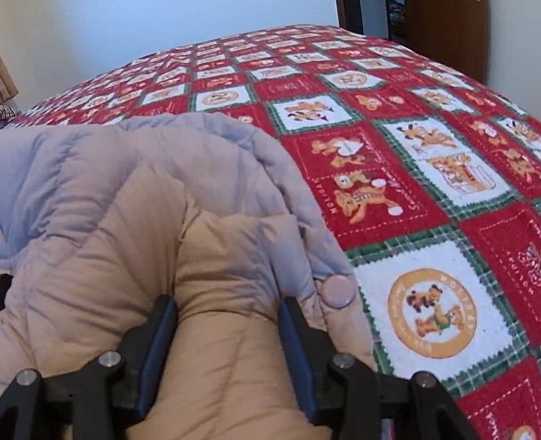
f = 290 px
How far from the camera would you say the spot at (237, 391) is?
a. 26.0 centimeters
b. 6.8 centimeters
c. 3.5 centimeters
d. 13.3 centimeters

b

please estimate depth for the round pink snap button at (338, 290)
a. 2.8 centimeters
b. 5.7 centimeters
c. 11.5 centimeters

c

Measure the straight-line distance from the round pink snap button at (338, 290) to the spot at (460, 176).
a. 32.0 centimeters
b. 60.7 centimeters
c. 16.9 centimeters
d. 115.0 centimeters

c

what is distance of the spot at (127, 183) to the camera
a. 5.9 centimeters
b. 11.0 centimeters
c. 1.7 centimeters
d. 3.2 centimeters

b

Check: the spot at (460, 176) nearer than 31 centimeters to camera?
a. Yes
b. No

a

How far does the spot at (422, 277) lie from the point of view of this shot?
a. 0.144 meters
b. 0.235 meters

a

